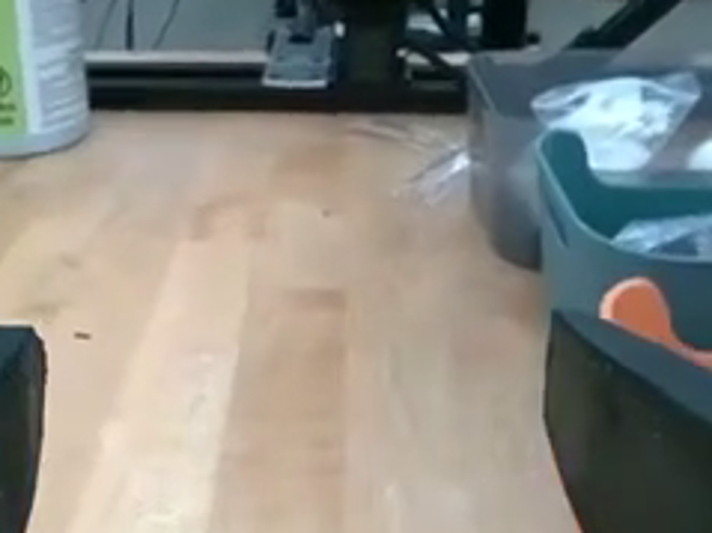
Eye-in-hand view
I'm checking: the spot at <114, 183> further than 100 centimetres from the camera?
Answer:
No
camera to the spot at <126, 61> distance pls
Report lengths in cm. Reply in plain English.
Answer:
About 80.5 centimetres from the camera.
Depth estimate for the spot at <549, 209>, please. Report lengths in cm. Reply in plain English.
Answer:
Depth: 44.2 centimetres.
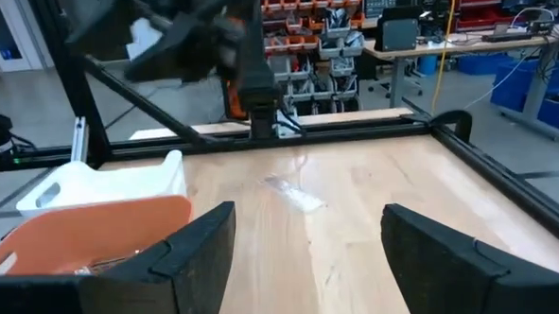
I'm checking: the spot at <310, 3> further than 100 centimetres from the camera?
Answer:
Yes
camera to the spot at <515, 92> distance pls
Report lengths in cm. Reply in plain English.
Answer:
About 281.5 centimetres from the camera.
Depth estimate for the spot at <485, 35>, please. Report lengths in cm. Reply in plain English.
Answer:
Depth: 223.2 centimetres.
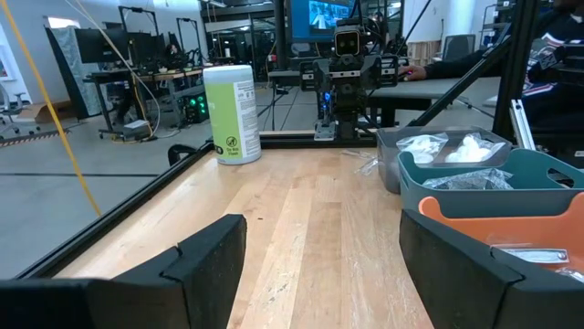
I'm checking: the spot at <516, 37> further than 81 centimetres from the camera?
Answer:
No
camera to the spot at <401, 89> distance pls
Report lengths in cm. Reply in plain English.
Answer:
About 113.1 centimetres from the camera.
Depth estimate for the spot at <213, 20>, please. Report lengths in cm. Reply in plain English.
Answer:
Depth: 538.9 centimetres.
